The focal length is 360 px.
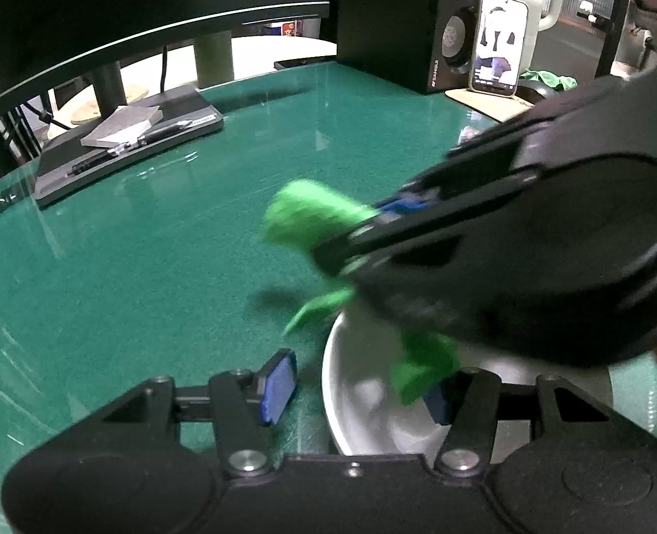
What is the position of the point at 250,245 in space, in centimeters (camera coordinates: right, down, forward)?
(-5.3, -1.4, 23.9)

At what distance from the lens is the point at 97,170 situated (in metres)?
0.300

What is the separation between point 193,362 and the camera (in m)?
0.178

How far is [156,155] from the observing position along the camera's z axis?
0.335 meters

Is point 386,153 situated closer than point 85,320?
No

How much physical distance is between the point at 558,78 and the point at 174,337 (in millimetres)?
720

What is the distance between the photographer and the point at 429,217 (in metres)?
0.096

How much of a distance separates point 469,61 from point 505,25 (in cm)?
8.3

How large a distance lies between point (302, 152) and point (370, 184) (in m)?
0.081

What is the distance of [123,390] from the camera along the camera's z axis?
16.4cm

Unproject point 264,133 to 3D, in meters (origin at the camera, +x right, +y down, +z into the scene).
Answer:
(-0.069, -0.139, 0.357)

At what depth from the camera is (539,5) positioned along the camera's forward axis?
44.2 cm

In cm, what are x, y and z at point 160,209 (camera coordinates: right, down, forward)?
(-13.7, -4.6, 26.9)

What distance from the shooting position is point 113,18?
0.241m

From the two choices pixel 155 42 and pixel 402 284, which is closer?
pixel 402 284

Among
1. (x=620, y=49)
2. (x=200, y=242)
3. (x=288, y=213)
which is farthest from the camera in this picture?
(x=620, y=49)

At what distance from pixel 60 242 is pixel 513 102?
58.4cm

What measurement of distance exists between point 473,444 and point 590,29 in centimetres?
189.4

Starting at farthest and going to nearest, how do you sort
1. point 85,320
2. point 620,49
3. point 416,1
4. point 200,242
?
1. point 620,49
2. point 416,1
3. point 200,242
4. point 85,320

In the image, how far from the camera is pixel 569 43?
1.219 metres

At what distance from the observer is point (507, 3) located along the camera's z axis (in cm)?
36.0

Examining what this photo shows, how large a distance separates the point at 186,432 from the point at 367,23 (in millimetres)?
553

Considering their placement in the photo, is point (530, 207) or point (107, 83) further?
point (107, 83)
